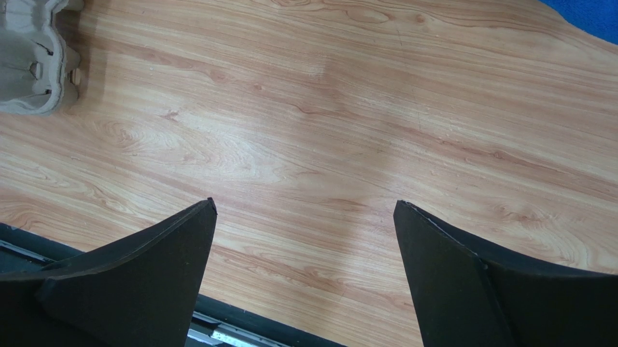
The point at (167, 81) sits 36 cm from the camera.
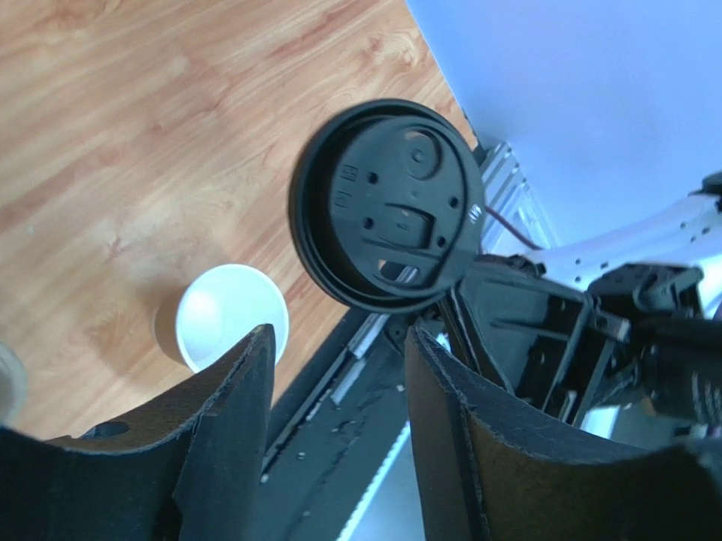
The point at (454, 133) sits 20 cm from the camera.
